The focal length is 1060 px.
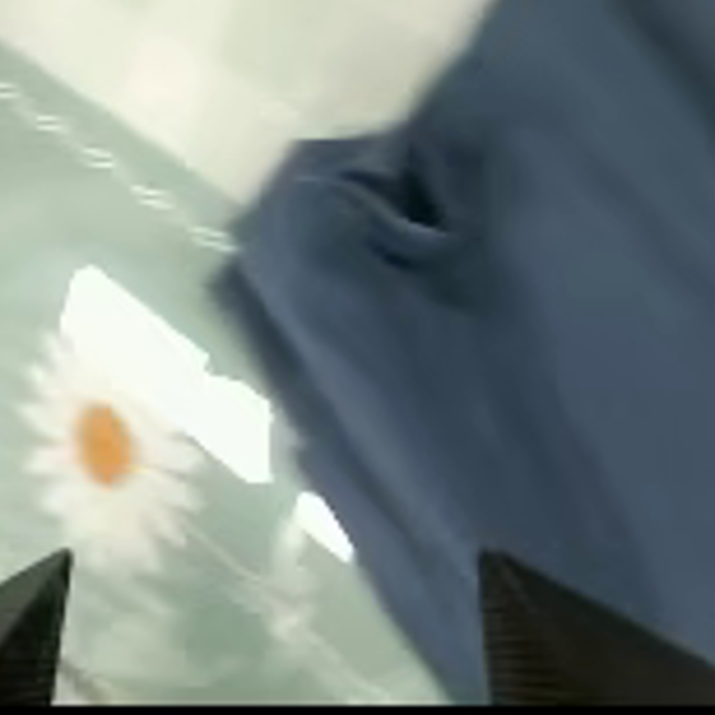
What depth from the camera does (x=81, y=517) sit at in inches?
19.67

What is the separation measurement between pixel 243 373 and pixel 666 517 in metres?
0.167

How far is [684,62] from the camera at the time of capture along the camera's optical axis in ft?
0.923

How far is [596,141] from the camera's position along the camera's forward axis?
0.302 metres

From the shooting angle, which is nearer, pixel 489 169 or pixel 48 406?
pixel 489 169

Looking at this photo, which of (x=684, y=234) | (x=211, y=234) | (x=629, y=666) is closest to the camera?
(x=629, y=666)

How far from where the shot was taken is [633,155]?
0.296 meters

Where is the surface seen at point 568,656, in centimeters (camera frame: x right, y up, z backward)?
(3.0, -4.3, -15.6)

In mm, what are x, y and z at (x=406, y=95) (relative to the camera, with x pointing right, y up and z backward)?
(15, 82, -335)

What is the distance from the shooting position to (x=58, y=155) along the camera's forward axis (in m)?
0.447

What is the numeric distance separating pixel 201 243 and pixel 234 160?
0.038 m

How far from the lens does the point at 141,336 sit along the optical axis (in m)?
0.441

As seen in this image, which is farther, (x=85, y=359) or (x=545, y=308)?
(x=85, y=359)

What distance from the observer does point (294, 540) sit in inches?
16.28

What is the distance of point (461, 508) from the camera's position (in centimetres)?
35.3

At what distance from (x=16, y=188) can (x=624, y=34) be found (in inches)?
11.35

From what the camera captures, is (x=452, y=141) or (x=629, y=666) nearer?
(x=629, y=666)

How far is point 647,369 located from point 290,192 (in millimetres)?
133

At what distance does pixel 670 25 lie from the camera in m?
0.282

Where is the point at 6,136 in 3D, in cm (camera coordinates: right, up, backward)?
(-15.7, 9.9, -46.7)

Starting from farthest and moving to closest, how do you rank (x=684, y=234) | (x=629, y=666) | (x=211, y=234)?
(x=211, y=234)
(x=684, y=234)
(x=629, y=666)

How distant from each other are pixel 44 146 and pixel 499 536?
0.256 metres

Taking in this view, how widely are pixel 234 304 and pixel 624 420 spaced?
156 mm
